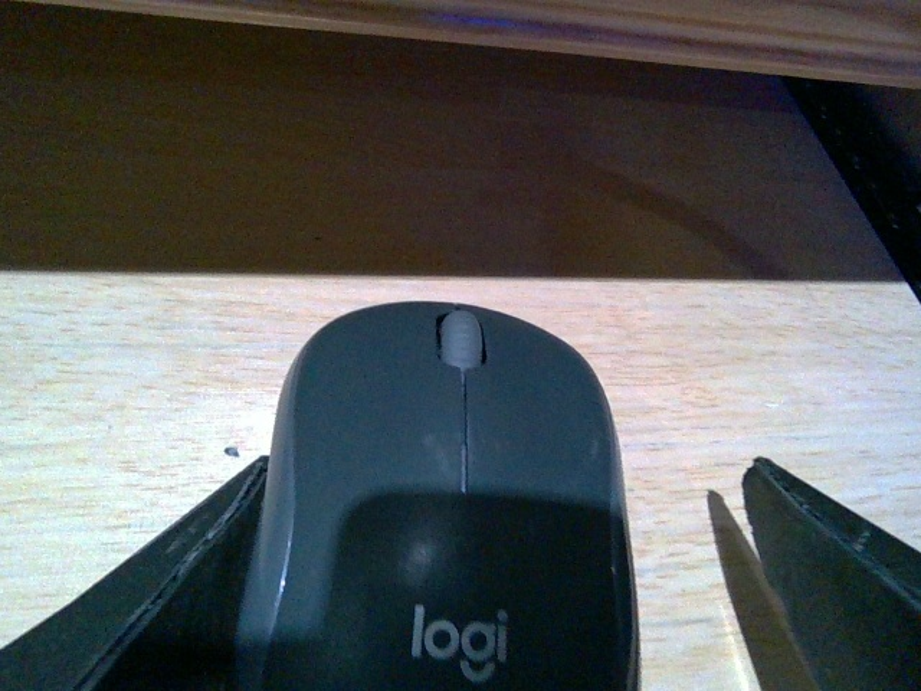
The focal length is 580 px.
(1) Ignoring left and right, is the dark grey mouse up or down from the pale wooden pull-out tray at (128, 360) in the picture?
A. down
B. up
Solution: A. down
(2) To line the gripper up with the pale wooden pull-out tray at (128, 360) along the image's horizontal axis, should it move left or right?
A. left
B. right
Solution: A. left
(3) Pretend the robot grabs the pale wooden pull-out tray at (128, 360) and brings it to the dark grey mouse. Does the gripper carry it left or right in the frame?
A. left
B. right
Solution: B. right
